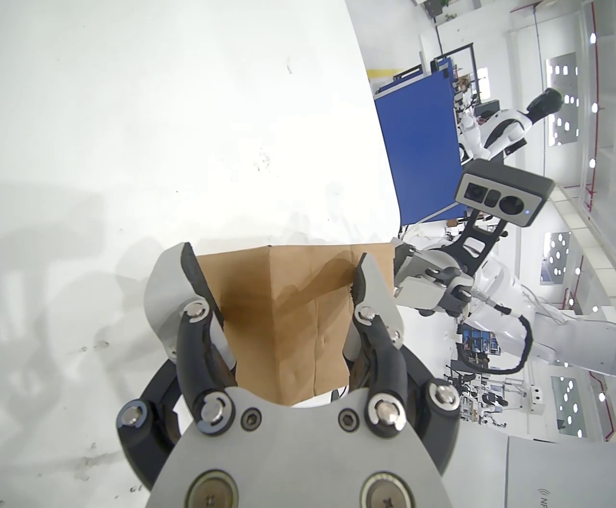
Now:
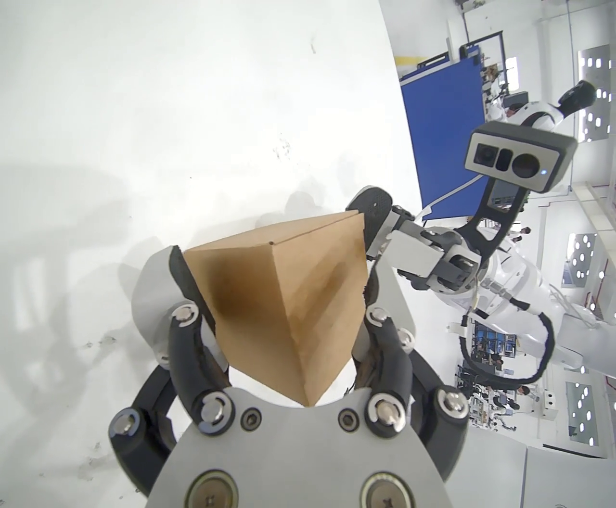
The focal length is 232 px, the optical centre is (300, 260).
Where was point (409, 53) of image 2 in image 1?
[383, 66]
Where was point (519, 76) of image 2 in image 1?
[490, 85]
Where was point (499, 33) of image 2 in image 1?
[470, 45]
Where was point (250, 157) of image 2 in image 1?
[231, 171]
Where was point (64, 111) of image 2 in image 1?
[59, 134]
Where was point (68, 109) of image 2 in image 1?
[62, 132]
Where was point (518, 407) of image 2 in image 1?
[506, 403]
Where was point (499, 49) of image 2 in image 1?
[470, 60]
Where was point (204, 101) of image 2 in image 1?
[188, 121]
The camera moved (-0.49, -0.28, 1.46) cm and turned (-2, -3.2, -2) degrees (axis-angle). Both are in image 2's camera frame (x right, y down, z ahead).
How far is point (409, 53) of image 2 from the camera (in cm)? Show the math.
Same point in image 1: (383, 66)
Lens distortion: too large to triangulate
Estimated depth ≈ 283.1 cm
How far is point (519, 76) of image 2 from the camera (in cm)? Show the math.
Same point in image 1: (490, 85)
Lens distortion: too large to triangulate
Estimated depth ≈ 440.2 cm
